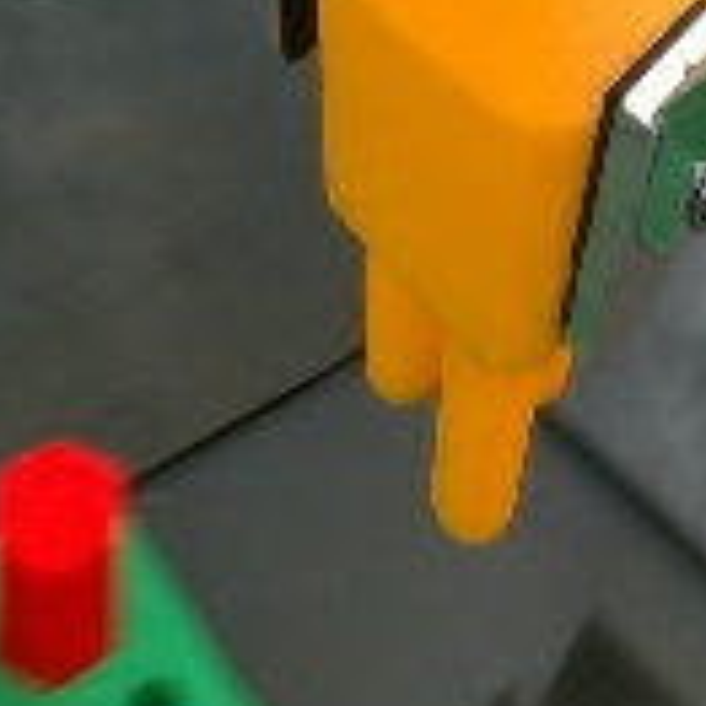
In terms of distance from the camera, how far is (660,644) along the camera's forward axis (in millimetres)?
471

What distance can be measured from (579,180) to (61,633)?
26.3 centimetres

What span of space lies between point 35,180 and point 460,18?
1.208 feet

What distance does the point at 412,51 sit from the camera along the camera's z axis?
4.71 inches

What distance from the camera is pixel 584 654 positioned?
42.2 cm

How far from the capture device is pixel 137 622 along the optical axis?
35.6 centimetres

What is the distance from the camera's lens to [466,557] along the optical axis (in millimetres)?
484

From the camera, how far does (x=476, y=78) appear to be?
113 mm

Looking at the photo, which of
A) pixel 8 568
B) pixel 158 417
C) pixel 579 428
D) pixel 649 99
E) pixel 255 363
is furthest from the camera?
pixel 579 428

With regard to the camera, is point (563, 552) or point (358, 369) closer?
point (563, 552)

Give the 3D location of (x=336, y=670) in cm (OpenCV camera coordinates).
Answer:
(-0.7, 11.7, 42.1)

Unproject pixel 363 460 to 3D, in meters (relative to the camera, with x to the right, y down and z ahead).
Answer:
(0.007, 0.049, 0.517)

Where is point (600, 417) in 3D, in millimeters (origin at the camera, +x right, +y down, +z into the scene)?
(164, 32, 552)

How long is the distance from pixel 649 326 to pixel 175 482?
0.31m

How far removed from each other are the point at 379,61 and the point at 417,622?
35.3cm

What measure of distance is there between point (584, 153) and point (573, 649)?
1.145ft

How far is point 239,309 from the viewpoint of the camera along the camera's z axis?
20.07 inches

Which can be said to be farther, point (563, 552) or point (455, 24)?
point (563, 552)

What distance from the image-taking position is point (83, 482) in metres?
0.33

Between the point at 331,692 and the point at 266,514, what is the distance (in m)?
0.09

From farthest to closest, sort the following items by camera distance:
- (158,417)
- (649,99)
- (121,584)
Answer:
(158,417)
(121,584)
(649,99)

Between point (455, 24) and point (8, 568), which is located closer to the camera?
point (455, 24)

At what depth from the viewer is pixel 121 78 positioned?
0.47 meters
